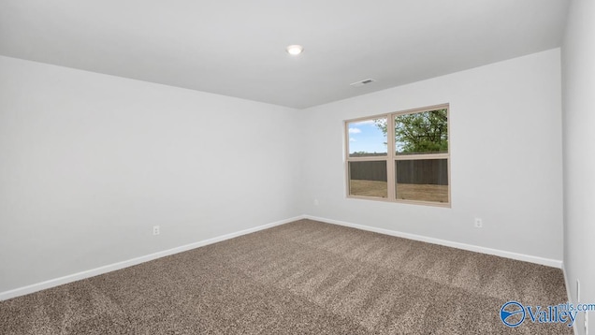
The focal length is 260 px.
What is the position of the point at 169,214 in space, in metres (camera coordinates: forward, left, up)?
(3.58, 1.77, -0.65)

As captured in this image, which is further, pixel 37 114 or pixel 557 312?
pixel 37 114

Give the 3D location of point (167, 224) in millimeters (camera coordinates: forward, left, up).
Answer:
(3559, 1785, -780)

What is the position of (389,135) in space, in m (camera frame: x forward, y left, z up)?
(4.24, -1.51, 0.53)

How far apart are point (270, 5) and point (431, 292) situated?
8.92ft

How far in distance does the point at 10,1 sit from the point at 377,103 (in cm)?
406

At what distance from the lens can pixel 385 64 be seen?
9.81ft

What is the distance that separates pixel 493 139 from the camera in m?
3.11

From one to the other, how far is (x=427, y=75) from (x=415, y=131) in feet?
2.84

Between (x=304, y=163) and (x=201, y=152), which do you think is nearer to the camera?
(x=201, y=152)

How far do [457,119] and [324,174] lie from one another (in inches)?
95.9

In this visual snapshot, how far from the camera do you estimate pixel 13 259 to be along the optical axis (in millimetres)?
2496

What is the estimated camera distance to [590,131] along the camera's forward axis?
4.21ft

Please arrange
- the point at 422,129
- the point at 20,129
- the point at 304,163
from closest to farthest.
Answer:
the point at 20,129
the point at 422,129
the point at 304,163

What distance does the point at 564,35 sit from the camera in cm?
228

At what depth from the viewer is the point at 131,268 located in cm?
311

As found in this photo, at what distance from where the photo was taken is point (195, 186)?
3836mm

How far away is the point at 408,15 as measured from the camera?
2.00 m

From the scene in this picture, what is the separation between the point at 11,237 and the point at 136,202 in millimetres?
1082

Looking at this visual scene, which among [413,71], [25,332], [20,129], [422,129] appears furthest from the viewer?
[422,129]

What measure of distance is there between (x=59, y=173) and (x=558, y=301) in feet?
15.9

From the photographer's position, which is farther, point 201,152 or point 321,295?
point 201,152

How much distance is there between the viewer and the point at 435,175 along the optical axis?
3765 millimetres
